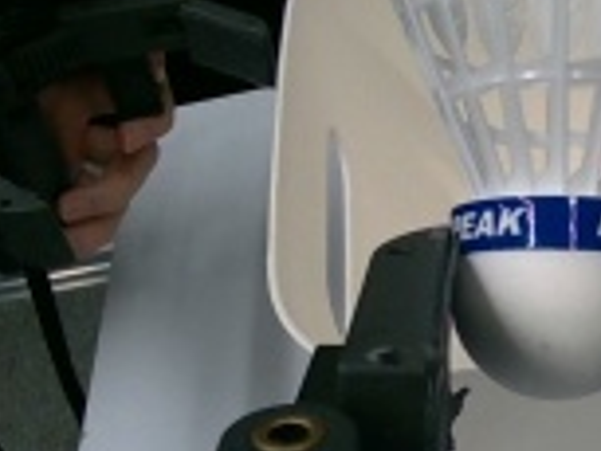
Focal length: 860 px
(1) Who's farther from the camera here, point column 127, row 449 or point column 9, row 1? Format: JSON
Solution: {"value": "point column 127, row 449"}
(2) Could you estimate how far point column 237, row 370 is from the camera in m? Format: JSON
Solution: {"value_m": 0.384}
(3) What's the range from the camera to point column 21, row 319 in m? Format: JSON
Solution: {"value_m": 1.484}
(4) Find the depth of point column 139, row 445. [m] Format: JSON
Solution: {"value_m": 0.376}
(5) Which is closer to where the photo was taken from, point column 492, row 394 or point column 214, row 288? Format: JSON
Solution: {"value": "point column 492, row 394"}
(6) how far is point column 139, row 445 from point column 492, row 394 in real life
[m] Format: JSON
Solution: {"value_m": 0.225}
